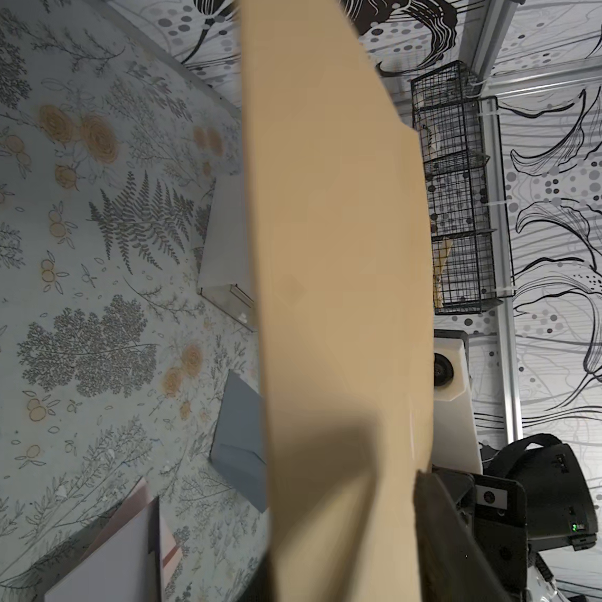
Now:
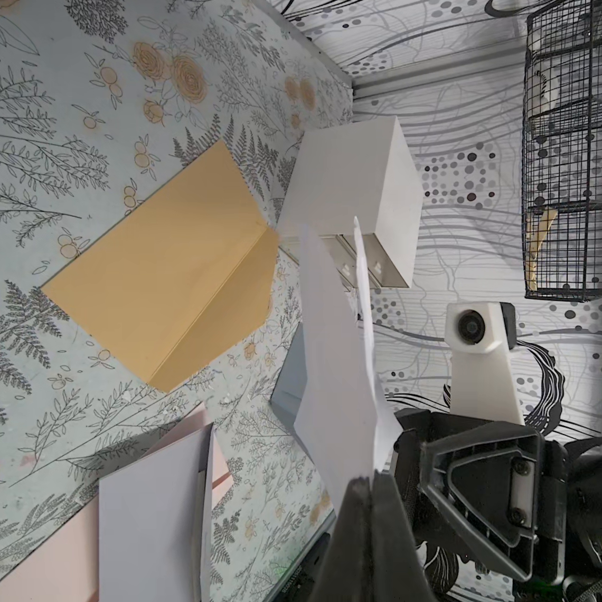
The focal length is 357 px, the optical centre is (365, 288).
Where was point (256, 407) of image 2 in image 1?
[197, 468]
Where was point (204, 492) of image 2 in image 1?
[158, 574]
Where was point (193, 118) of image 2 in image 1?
[107, 178]
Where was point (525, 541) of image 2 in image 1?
moved
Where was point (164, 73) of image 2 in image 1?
[74, 135]
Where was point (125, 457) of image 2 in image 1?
[65, 561]
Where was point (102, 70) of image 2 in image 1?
[7, 139]
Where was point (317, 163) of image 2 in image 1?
[235, 210]
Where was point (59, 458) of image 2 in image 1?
out of view
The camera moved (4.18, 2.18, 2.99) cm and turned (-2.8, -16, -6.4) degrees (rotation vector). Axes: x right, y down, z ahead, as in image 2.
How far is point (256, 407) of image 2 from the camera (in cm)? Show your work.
Match in image 1: (197, 468)
Lens distortion: small, but non-square pixels can throw off triangulation
Depth: about 44.9 cm
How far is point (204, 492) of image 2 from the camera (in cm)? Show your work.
Match in image 1: (158, 574)
Lens distortion: small, but non-square pixels can throw off triangulation
Depth: about 35.9 cm
